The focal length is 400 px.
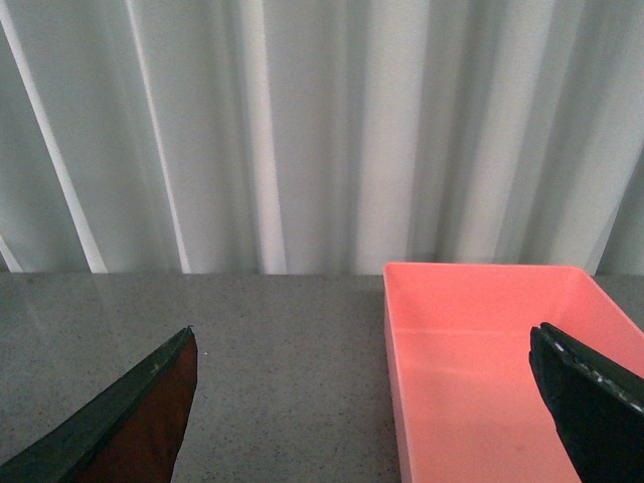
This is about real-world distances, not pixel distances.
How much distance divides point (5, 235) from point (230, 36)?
1.644ft

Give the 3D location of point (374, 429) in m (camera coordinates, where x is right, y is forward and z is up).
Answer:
(0.054, 0.411, -0.188)

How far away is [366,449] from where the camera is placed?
39.3 cm

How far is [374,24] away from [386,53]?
0.122ft

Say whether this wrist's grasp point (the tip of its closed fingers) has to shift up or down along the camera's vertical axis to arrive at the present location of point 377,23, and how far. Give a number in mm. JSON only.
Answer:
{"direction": "up", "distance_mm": 298}

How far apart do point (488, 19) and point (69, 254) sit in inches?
29.59

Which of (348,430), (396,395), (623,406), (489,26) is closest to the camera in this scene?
(623,406)

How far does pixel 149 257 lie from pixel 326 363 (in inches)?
16.01

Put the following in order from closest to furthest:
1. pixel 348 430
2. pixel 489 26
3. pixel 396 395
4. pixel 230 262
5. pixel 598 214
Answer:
pixel 396 395 → pixel 348 430 → pixel 489 26 → pixel 598 214 → pixel 230 262

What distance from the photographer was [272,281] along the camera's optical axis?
0.664 meters

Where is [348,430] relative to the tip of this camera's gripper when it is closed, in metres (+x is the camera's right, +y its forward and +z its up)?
(0.019, 0.312, -0.167)

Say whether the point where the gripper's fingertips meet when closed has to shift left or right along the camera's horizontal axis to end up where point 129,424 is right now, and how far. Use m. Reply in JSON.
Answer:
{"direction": "left", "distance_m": 0.042}

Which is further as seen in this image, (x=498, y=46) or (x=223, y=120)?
(x=223, y=120)

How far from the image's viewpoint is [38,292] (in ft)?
2.111

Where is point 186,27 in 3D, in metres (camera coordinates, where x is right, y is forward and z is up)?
(-0.174, 0.511, 0.281)

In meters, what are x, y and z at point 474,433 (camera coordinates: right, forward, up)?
(0.155, 0.407, -0.191)

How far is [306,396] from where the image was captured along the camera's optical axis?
451mm

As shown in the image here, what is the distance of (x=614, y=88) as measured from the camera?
50.9cm

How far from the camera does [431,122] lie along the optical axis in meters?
0.565

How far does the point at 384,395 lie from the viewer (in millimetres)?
448

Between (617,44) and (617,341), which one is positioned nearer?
(617,341)

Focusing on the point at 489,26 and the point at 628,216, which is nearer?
the point at 489,26

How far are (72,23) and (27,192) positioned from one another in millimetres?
285

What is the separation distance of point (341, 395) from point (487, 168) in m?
0.369

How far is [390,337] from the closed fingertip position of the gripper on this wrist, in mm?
311

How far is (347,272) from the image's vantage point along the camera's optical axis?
2.320 ft

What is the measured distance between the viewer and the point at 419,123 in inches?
21.57
